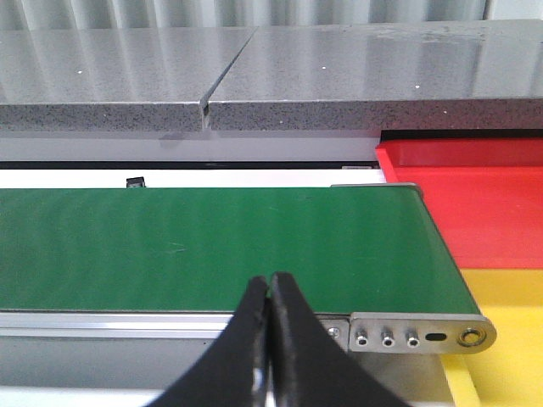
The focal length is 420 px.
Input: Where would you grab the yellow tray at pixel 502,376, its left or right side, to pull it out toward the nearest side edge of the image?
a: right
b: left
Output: a
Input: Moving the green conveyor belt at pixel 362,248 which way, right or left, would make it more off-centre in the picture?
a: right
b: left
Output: a
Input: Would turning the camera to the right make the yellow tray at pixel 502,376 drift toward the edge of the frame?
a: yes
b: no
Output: b
